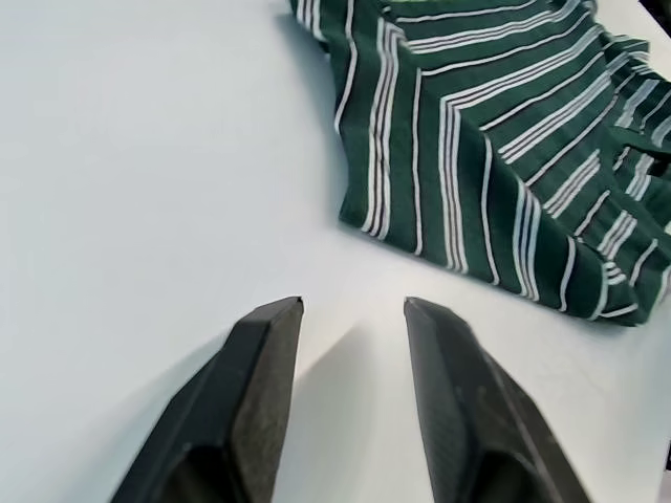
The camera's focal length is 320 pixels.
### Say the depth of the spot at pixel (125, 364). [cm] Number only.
9.4

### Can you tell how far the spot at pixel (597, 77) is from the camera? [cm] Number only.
29.3

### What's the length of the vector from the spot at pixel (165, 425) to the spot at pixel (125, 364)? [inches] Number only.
1.9

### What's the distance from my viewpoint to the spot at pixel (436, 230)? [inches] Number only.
6.3

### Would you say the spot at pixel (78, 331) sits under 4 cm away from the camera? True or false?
false

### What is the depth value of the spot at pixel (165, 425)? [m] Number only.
0.058

